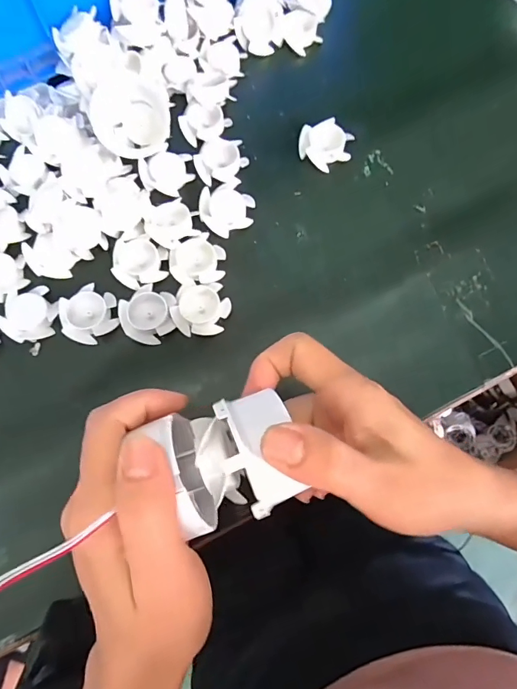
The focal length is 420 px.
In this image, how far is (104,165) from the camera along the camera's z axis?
12.60 inches

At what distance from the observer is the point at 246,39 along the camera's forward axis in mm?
358

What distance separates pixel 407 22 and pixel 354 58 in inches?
2.71

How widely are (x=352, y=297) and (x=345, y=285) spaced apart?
0.034 feet

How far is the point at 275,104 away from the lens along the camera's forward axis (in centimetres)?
35.6

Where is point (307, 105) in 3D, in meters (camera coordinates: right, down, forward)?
(0.042, -0.206, 0.359)

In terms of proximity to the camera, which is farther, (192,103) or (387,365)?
(192,103)

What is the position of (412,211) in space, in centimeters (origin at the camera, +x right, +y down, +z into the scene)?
(11.9, -10.3, 32.4)

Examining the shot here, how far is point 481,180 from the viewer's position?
1.073 feet

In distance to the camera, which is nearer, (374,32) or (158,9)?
(158,9)

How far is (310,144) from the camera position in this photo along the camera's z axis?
0.328m

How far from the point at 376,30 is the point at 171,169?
0.238 meters

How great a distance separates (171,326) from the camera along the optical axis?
291 millimetres

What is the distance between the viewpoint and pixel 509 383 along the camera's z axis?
87.5 cm

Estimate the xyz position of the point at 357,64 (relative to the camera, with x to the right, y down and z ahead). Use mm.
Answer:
(89, -251, 374)

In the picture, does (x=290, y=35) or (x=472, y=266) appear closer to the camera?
(x=472, y=266)

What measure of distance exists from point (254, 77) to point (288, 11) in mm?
68

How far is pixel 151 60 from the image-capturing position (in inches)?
12.94

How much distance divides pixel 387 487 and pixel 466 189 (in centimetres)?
26.2

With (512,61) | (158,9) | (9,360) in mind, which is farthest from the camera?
(512,61)

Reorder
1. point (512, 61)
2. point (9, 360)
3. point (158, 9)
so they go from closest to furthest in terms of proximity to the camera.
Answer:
point (9, 360) < point (158, 9) < point (512, 61)

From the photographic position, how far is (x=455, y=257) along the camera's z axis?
309 millimetres

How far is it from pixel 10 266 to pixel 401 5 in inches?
16.39
